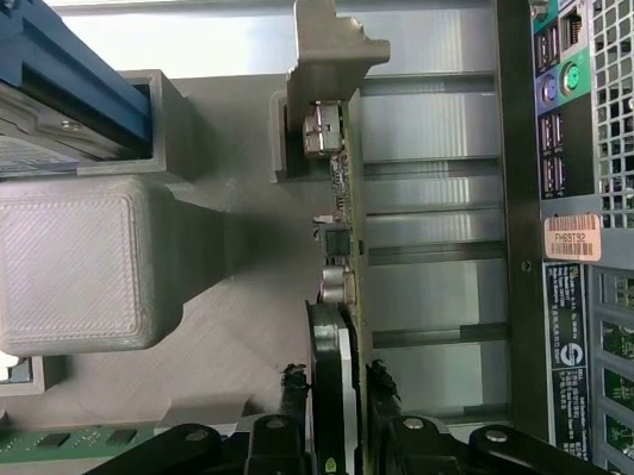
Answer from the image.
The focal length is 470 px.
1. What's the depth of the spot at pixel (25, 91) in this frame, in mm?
I'd estimate 100 millimeters.
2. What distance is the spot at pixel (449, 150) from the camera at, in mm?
Estimated at 222 millimeters.
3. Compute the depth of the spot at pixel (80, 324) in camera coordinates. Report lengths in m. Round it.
I'd estimate 0.07 meters.
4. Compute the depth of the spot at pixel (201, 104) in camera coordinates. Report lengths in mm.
Approximately 212 millimeters.
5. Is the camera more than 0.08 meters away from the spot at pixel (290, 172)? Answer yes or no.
Yes
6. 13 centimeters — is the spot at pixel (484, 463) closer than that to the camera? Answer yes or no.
Yes
